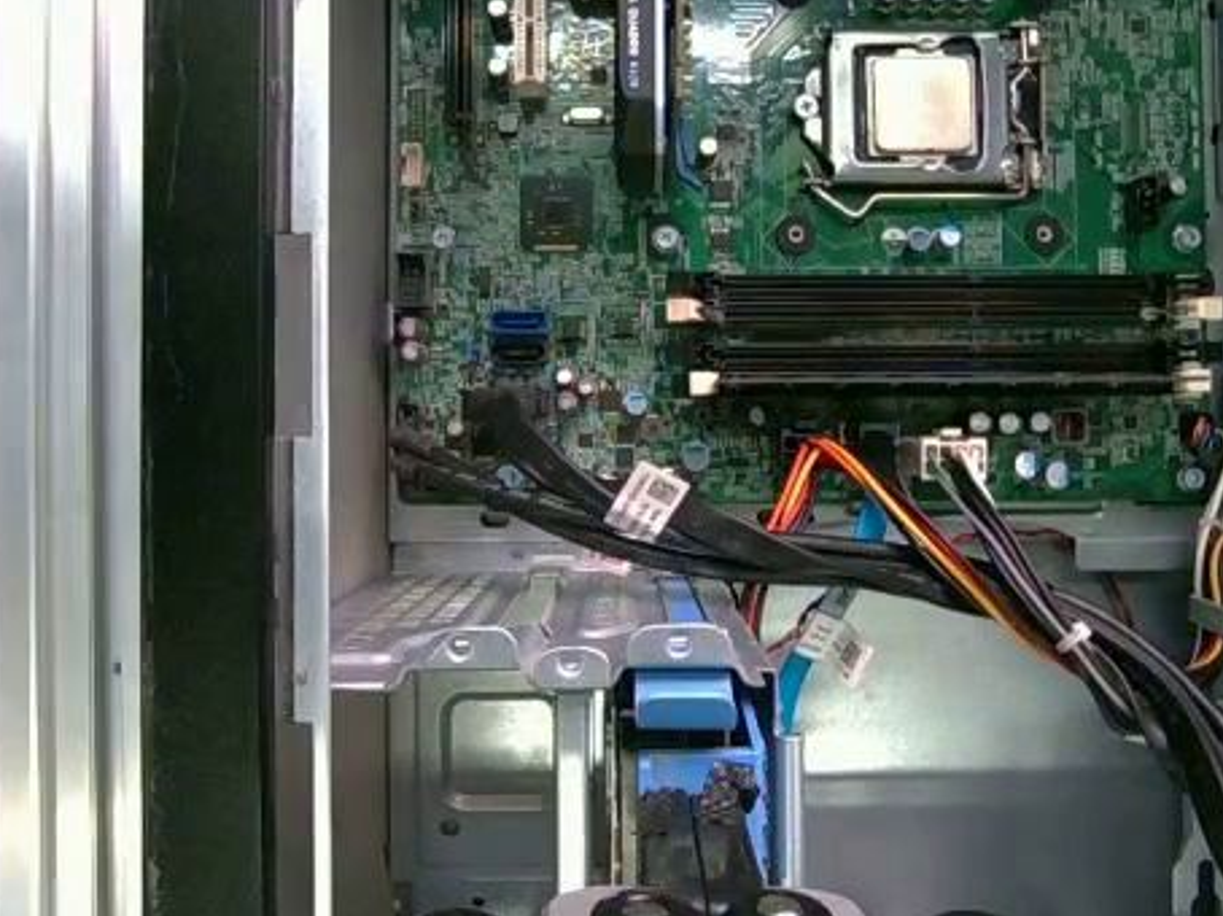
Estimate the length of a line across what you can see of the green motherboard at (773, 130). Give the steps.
True span ≈ 24.5 cm
Edge pixels: (397, 130), (1208, 130)
Span in the image = 1208 - 397 = 811 px
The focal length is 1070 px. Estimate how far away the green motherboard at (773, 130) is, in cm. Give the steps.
Depth = focal length · true span / span in the image = 1070 · 24.5 / 811 = 32.3 cm
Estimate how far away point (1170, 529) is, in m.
0.324
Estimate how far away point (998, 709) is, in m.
0.334
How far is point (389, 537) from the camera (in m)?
0.324
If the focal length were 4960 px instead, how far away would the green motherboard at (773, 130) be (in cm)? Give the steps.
Depth = focal length · true span / span in the image = 4960 · 24.5 / 811 = 149.8 cm
